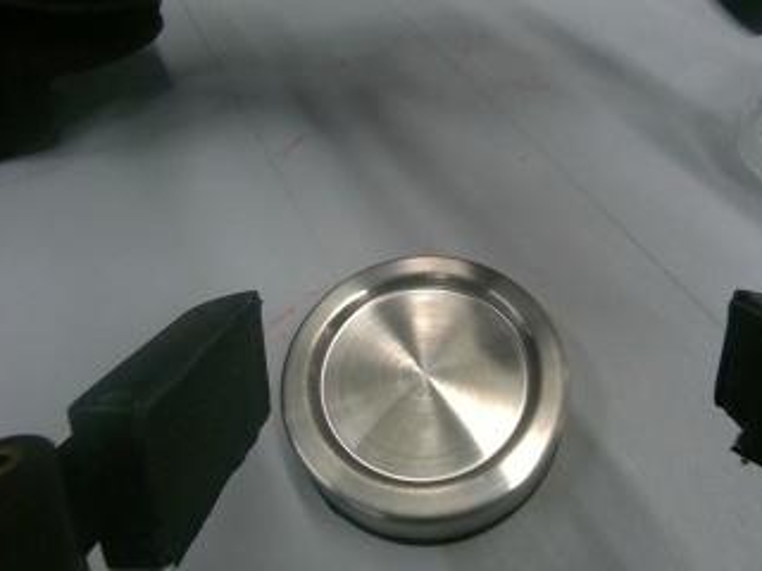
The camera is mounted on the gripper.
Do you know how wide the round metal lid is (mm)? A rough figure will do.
About 69 millimeters
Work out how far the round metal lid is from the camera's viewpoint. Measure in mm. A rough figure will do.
About 125 millimeters
